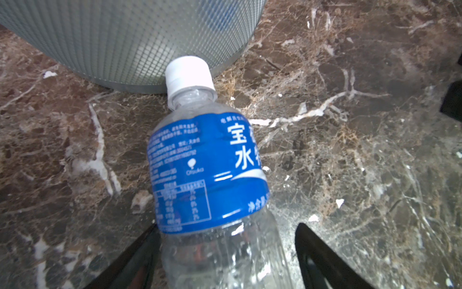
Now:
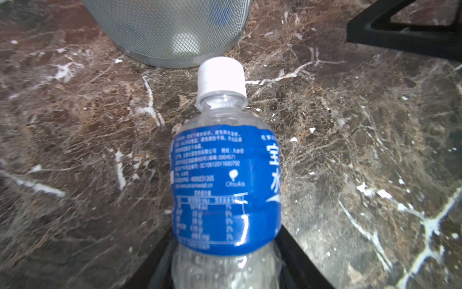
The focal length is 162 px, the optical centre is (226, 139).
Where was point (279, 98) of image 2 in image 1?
[297, 151]
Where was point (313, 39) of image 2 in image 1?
[348, 56]
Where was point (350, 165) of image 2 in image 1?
[386, 259]
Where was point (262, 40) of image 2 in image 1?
[277, 52]
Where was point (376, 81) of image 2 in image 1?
[427, 128]
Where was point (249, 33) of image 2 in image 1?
[260, 40]
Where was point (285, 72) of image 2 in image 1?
[307, 108]
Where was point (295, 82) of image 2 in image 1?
[321, 124]
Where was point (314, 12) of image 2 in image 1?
[352, 13]
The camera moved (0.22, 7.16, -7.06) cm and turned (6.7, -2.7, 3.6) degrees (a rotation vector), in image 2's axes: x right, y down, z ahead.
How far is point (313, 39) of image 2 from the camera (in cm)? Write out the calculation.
Match in image 1: (348, 56)
Lens distortion: small, but non-square pixels can throw off triangulation
Estimated depth ~ 24.9 cm
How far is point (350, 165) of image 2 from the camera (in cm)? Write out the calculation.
Match in image 1: (386, 259)
Lens distortion: small, but non-square pixels can throw off triangulation
Estimated depth ~ 18.9 cm
